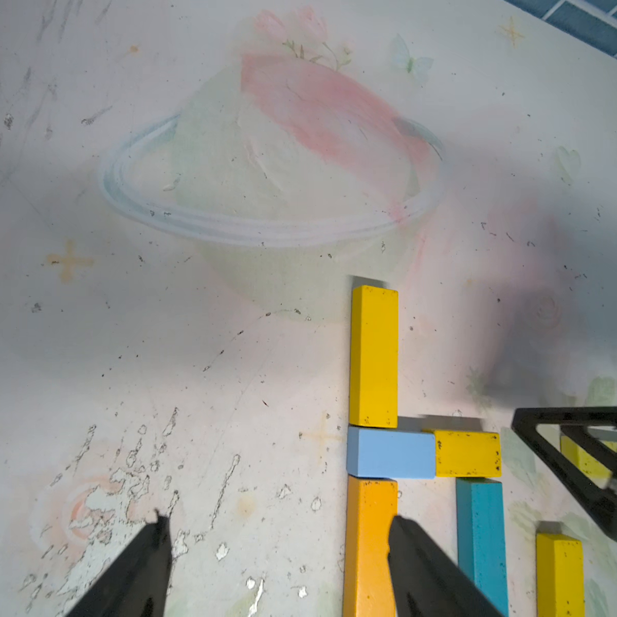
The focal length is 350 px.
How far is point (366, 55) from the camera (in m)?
0.289
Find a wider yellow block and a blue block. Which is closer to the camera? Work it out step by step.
Wider yellow block: at (559, 549), depth ≈ 25.9 cm
Blue block: at (384, 453), depth ≈ 22.6 cm
Depths: 22.6 < 25.9
Answer: blue block
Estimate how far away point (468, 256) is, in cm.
29.1
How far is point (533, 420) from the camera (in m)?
0.226
